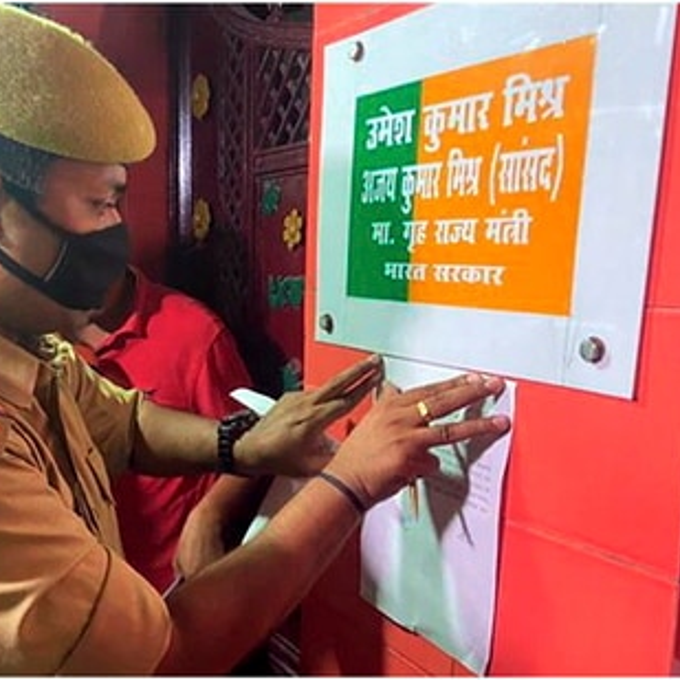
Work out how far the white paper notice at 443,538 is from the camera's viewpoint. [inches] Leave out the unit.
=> 39.0
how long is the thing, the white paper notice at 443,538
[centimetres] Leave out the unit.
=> 28.5
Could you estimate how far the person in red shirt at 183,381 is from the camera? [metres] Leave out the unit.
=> 1.080
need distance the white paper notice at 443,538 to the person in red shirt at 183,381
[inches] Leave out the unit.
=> 12.9
